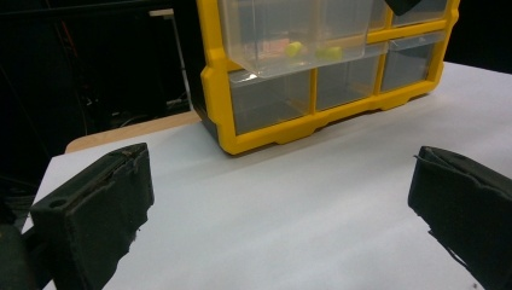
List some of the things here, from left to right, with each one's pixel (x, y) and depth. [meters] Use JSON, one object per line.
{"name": "yellow drawer organizer", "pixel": [280, 71], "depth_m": 0.230}
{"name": "small yellow-green object", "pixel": [294, 48], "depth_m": 0.229}
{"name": "small yellow-green object", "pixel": [333, 53], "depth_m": 0.242}

